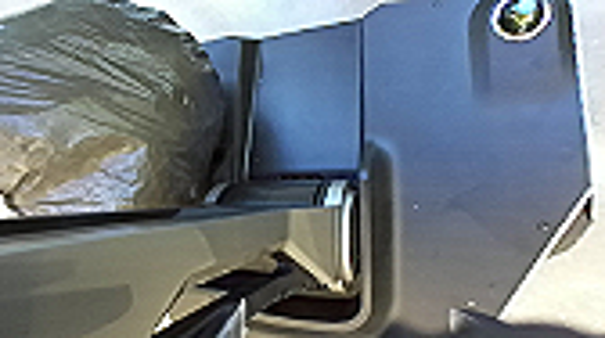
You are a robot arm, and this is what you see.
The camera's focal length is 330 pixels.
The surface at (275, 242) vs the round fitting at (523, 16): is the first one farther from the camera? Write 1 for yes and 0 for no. 0
